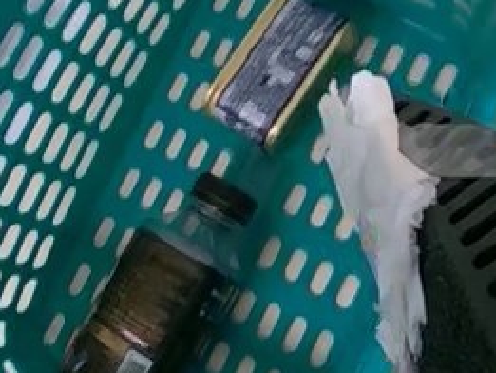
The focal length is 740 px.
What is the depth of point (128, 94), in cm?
50.3
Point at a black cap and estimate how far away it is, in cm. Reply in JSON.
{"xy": [217, 193], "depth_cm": 44.2}
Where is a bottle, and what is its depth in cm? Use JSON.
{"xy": [173, 278], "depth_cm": 41.4}
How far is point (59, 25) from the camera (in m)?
0.429
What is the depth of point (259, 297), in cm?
46.6
